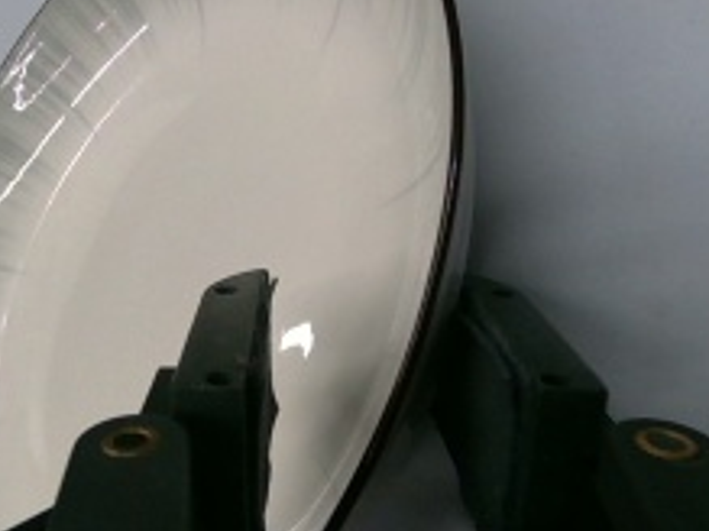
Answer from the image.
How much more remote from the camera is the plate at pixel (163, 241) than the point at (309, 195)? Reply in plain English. It's 0.038 metres deeper.
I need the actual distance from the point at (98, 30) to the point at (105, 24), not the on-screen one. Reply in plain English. About 0.003 metres apart.
